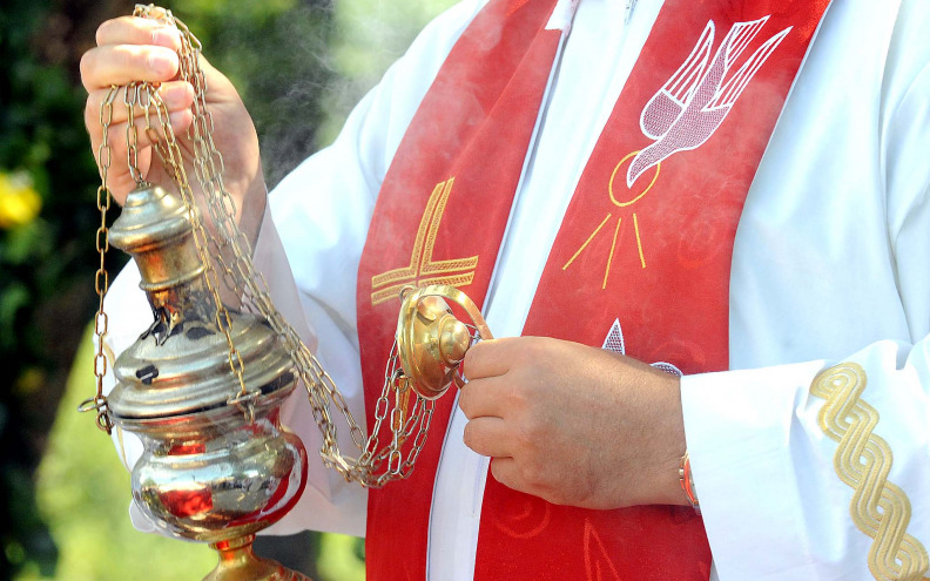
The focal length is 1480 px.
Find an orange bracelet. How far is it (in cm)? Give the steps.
Pixel: (688, 481)
Edges: (685, 451), (698, 513)
Apparent size = sqrt((698 - 685)^2 + (513 - 451)^2) = 63 px
Actual size: about 3.0 cm
Depth = focal length * actual size / apparent size = 1480 * 3.0 / 63 = 70.5 cm
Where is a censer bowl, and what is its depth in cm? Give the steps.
Pixel: (221, 477)
Edges: (133, 495), (305, 459)
Apparent size = sqrt((305 - 133)^2 + (495 - 459)^2) = 176 px
Actual size: about 8.0 cm
Depth = focal length * actual size / apparent size = 1480 * 8.0 / 176 = 67.3 cm
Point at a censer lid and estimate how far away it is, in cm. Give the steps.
Pixel: (186, 323)
Edges: (136, 189), (214, 407)
Apparent size = sqrt((214 - 136)^2 + (407 - 189)^2) = 232 px
Actual size: about 10.5 cm
Depth = focal length * actual size / apparent size = 1480 * 10.5 / 232 = 67.0 cm
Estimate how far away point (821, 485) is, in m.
0.677
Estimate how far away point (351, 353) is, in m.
0.936
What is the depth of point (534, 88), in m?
0.884
